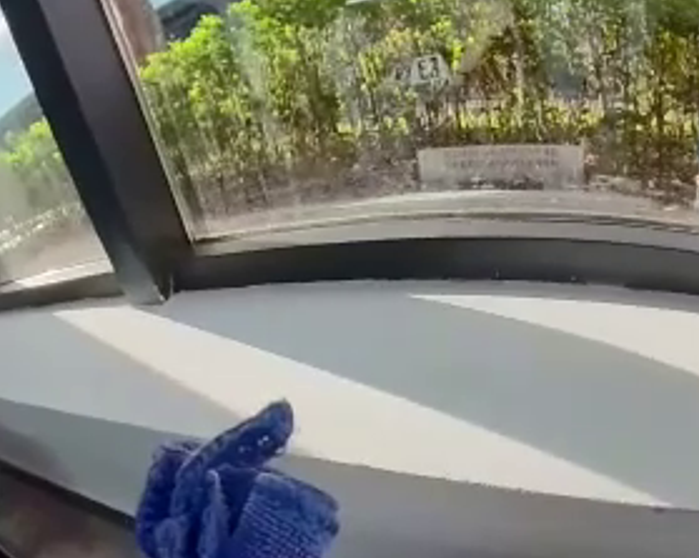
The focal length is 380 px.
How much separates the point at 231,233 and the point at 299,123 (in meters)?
0.203

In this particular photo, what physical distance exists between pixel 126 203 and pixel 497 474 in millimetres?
548

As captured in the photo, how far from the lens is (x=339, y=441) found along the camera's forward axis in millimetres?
273

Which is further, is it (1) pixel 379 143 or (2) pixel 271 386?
(1) pixel 379 143

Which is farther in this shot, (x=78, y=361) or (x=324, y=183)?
(x=324, y=183)

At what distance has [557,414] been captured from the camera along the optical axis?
0.282 metres

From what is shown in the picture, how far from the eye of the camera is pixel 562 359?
34.0 centimetres

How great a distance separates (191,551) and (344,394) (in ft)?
0.864

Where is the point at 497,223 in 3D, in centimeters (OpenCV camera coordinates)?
(18.2, -7.1, 49.8)

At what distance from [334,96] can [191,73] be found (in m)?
0.208

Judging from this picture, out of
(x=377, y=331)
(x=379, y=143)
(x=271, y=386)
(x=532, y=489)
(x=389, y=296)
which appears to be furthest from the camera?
(x=379, y=143)

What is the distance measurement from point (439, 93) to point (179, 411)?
48.1cm

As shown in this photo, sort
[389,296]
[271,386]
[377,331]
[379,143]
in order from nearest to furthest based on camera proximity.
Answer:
[271,386]
[377,331]
[389,296]
[379,143]

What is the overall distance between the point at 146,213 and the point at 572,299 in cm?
57.0

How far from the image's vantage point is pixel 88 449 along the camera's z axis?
367 mm

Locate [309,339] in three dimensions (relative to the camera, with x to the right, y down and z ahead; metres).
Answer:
(-0.041, 0.063, 0.407)

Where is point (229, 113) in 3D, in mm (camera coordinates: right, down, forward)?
(-160, -249, 545)

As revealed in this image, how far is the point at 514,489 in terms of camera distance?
0.741 feet

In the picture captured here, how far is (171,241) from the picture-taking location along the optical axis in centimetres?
58.8

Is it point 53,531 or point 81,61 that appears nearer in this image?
point 81,61

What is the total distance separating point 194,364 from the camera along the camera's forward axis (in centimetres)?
38.8

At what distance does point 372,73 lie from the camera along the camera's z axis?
49.8cm

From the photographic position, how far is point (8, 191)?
654 millimetres
